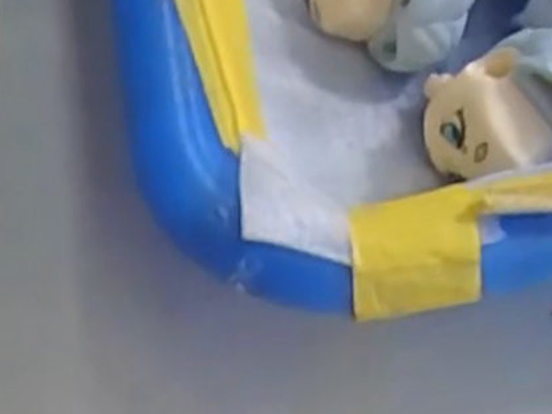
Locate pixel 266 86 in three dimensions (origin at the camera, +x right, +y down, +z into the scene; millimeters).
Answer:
(-1, -18, 152)

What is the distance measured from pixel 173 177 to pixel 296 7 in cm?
4.4

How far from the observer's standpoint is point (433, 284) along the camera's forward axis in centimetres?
12.2

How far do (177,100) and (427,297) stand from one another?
40 millimetres

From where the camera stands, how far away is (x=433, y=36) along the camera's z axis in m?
0.154

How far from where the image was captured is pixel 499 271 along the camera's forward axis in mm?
125

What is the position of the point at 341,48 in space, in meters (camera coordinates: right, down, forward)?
(0.011, -0.025, 0.164)

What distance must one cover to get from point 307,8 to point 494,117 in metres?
0.037

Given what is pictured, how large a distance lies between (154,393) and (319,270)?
0.103 feet

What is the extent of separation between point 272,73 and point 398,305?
0.153 feet

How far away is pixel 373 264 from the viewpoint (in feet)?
0.397

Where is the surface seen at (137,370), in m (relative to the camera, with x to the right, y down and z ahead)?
(-0.018, 0.021, 0.137)

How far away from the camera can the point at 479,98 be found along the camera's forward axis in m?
0.143

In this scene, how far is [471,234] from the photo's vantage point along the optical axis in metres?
0.122

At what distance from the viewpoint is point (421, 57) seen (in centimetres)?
15.8

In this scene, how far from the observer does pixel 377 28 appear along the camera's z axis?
0.517ft

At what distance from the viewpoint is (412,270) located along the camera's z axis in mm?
121
